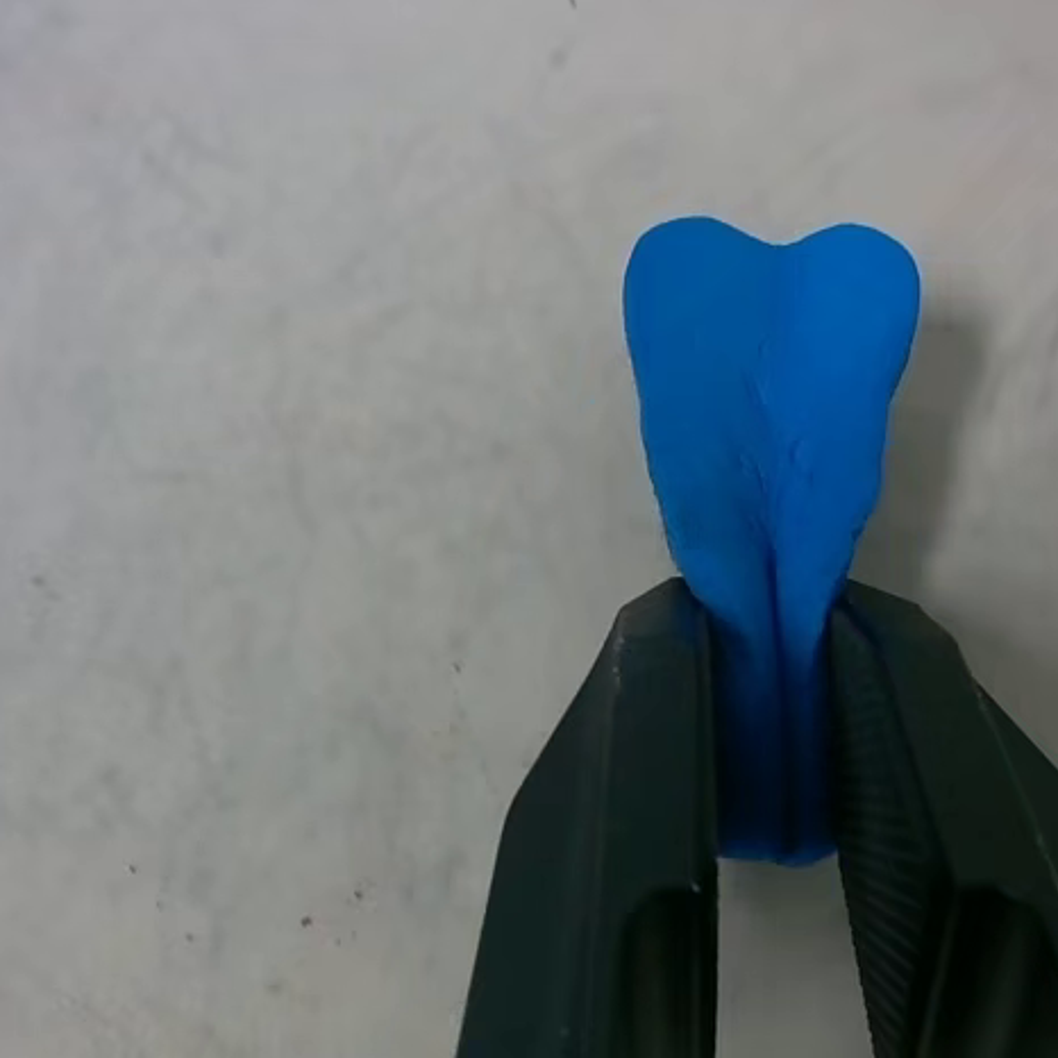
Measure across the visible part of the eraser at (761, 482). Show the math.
Actual size ~ 6.4 cm
Endpoints: (741, 856), (775, 244)
Size in pixels = sqrt((775 - 741)**2 + (856 - 244)**2) = 613 px
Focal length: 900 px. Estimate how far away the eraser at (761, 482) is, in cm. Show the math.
Distance = focal length * actual size / size in pixels = 900 * 6.4 / 613 = 9.4 cm
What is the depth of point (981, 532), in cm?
11.2
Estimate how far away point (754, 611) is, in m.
0.086
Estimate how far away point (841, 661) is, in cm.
8.1
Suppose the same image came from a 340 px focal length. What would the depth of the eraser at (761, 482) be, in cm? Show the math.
Distance = focal length * actual size / size in pixels = 340 * 6.4 / 613 = 3.5 cm
